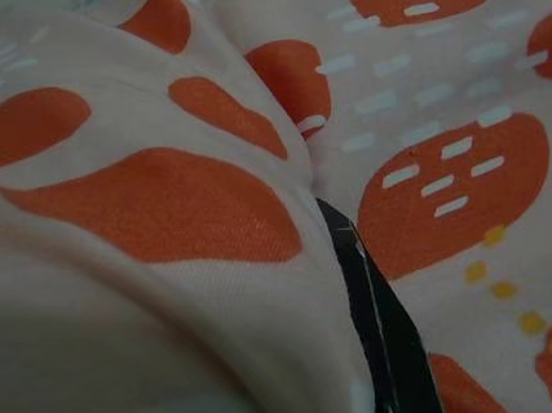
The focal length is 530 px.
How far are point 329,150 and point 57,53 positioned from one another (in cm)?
5.4

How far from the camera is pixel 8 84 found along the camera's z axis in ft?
0.272

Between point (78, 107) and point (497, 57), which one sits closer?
point (78, 107)

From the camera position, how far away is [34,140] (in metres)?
0.071

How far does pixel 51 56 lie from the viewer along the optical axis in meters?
0.092

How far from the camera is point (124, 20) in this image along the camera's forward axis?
11.2cm

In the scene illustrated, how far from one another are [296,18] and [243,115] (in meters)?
0.038

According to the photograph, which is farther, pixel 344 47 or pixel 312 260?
pixel 344 47

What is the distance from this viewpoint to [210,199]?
0.208 feet

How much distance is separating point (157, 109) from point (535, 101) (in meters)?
0.075

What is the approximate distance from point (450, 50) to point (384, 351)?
69mm

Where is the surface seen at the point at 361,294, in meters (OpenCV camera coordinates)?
(0.011, 0.011, 0.071)

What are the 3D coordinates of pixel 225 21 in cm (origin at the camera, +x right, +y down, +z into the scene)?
(-1.1, -4.2, 11.6)

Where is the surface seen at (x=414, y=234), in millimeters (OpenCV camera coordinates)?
(25, 5, 99)

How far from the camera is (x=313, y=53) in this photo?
0.112 metres

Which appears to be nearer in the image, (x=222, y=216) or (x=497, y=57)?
(x=222, y=216)

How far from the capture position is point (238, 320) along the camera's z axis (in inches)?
2.28

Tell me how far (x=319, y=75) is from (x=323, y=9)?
19mm

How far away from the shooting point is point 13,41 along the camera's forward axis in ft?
0.320

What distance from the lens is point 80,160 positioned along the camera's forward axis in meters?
0.066

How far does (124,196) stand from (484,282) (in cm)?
6.3
